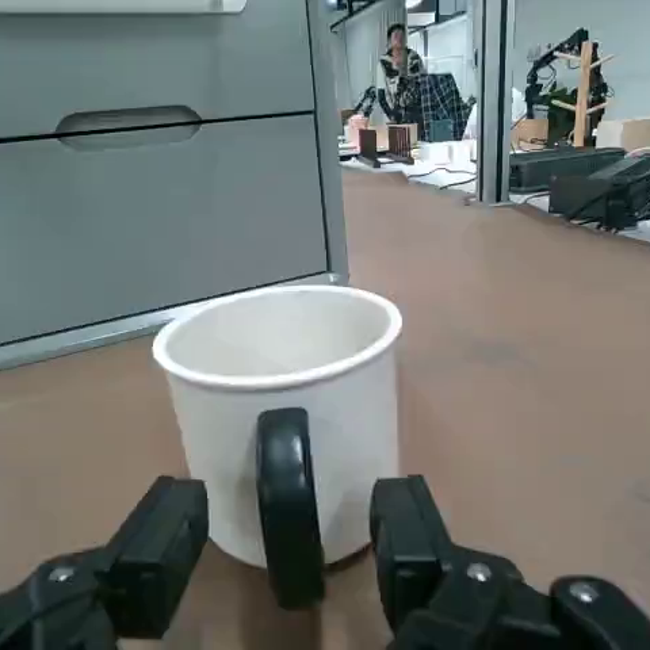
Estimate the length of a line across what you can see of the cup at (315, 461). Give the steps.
True size ≈ 11.6 cm
Opposite edges: (262, 290), (345, 555)
Apparent size = √((345 - 262)² + (555 - 290)²) = 278 px
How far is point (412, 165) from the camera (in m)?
1.536
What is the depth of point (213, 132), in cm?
42.5
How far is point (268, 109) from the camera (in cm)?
43.9
